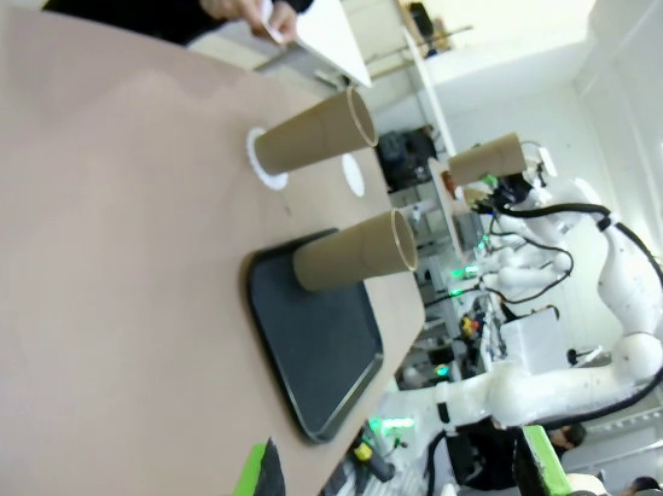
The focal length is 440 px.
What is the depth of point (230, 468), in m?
0.396
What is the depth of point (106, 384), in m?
0.297
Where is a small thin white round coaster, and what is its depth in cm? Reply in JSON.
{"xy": [274, 181], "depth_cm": 62.4}
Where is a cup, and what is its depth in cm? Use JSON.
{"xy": [376, 248], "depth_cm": 55.6}
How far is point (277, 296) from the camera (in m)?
0.556
